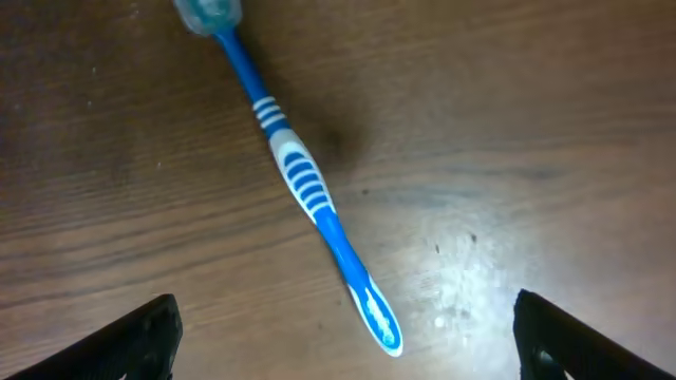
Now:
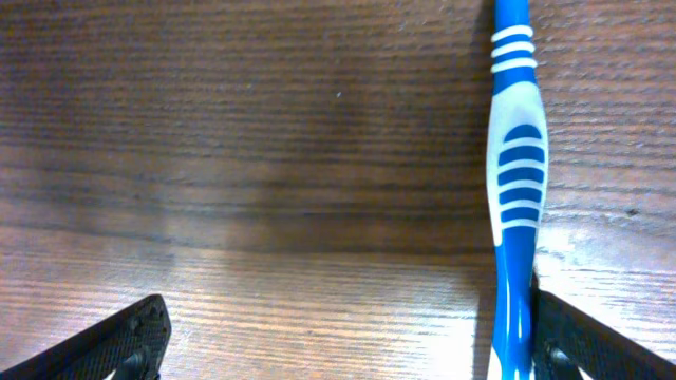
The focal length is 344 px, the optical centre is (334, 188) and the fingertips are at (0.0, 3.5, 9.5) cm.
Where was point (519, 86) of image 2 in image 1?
[280, 131]
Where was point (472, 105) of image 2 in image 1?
[249, 151]
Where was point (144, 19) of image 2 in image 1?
out of view
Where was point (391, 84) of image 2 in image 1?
[192, 150]
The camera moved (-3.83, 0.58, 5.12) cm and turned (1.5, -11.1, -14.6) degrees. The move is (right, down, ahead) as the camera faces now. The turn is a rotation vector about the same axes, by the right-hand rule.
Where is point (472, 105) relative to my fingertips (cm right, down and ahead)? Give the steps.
Same point in image 1: (249, 151)
Lens distortion: small
Corrected for the turn = (249, 151) rotated by (-1.5, 11.1, 14.6) degrees = (327, 150)
Shift in x = 327 − 472 = -145 px
Pixels from centre = 327 − 334 = -7 px
Depth = (focal length × move right − pixels from centre × move ahead) / shift = (344 × (-3.83) − (-7) × 5.12) / (-145) = (-1317.52 − (-35.84)) / (-145) = -1281.68 / (-145) = 8.8 cm
Right of the camera = (x − centre x) × depth / focal length = (472 − 334) × 8.8 / 344 = 3.5 cm
Down from the camera = (y − centre y) × depth / focal length = (105 − 188) × 8.8 / 344 = -2.1 cm
Offset = (right, down, depth) − fingertips = (3.5, -2.1, 8.8) − (0.0, 3.5, 9.5) = (3.5, -5.6, -0.7) cm
Between the fingers? no
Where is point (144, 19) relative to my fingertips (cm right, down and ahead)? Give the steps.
Same point in image 1: out of view, so can't triangulate
Estimated depth ≈ 9.4 cm
Right of the camera ≈ -5.3 cm
Down from the camera ≈ -4.7 cm
Offset = (right, down, depth) − fingertips = (-5.3, -4.7, 9.4) − (0.0, 3.5, 9.5) = (-5.3, -8.2, -0.1) cm
Between the fingers? no
